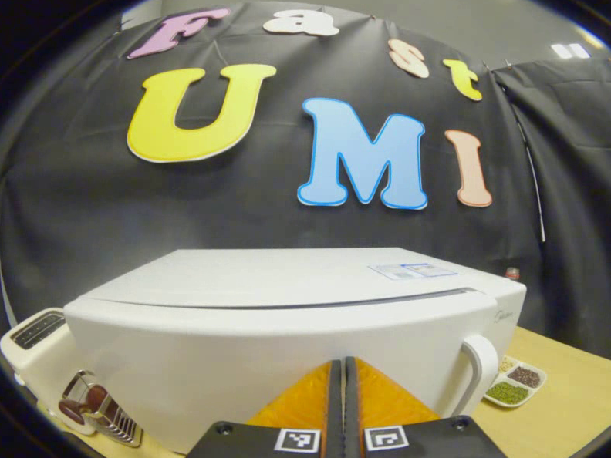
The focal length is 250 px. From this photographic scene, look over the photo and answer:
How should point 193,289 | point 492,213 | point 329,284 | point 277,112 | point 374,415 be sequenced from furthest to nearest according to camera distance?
point 492,213
point 277,112
point 329,284
point 193,289
point 374,415

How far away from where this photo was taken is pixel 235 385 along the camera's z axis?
129 mm

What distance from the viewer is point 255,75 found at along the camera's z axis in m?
0.536

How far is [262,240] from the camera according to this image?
535 mm

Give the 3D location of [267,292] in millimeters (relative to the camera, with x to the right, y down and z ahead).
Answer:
(-32, 57, 190)

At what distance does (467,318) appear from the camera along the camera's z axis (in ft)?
0.487

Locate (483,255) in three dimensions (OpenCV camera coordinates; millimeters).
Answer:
(605, 92, 680)

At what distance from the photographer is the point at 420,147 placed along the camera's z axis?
0.652 m

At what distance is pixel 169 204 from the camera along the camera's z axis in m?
0.474

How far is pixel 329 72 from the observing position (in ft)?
1.943

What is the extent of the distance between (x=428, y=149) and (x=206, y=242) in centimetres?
68.4

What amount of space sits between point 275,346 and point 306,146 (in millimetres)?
527

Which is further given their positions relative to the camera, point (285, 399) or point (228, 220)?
point (228, 220)

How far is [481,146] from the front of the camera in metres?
0.730

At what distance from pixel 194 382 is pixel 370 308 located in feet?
0.457

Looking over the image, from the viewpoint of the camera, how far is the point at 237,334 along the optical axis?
0.129 metres

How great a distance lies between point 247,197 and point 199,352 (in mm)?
435

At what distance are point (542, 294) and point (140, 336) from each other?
1334 mm

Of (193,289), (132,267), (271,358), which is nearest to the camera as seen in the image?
(271,358)

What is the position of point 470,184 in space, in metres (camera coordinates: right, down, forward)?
(0.558, -0.188, 0.696)

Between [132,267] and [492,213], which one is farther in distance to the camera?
[492,213]

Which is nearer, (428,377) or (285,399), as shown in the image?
(285,399)

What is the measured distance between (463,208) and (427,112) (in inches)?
15.29
